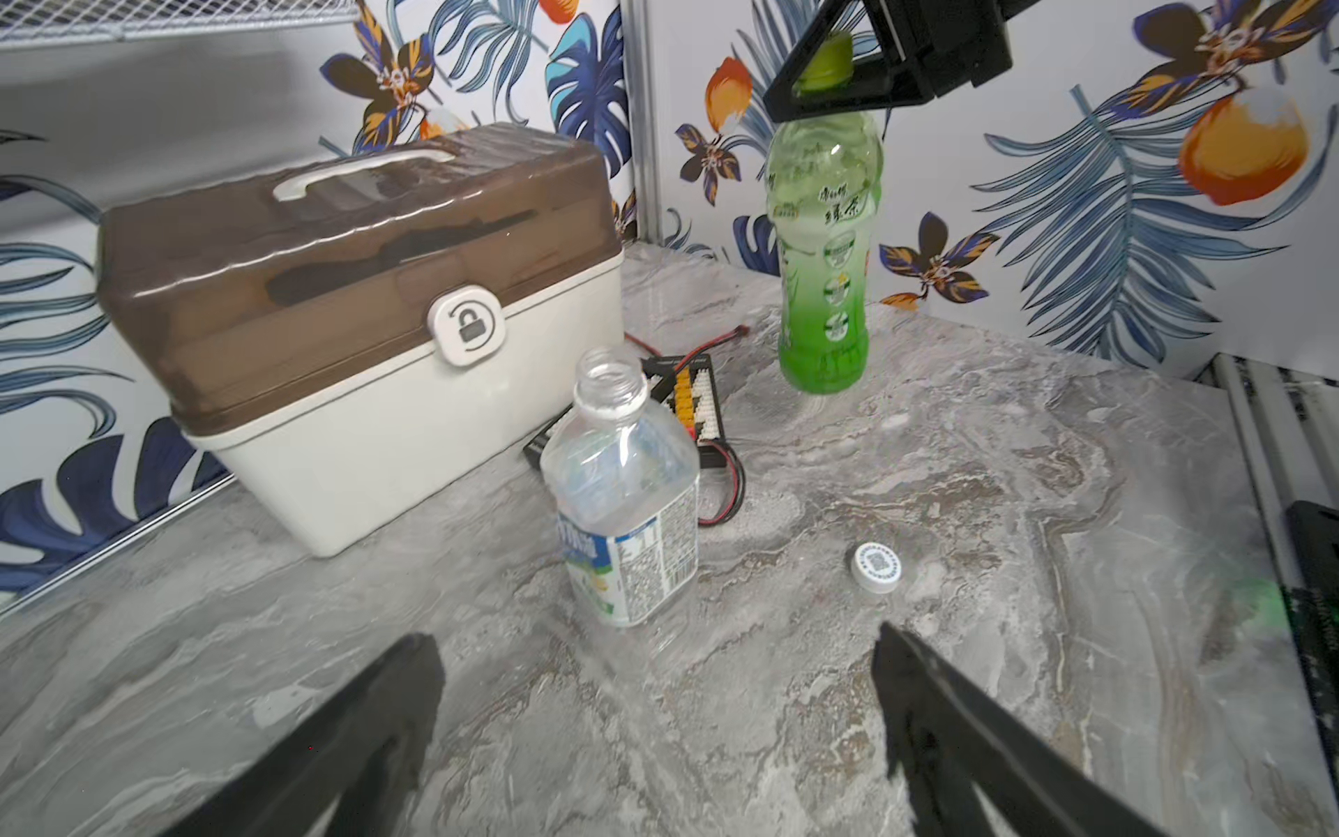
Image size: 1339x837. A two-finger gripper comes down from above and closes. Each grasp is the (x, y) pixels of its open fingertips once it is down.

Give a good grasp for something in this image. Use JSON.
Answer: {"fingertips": [[836, 550], [916, 594]]}

